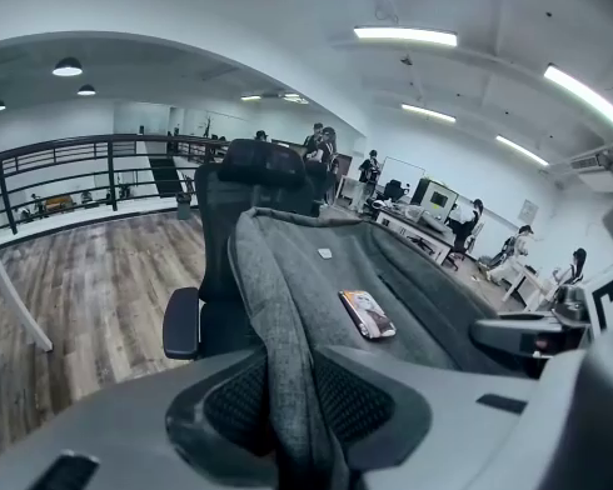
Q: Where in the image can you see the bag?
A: column 380, row 273
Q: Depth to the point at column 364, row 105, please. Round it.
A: Approximately 4.0m
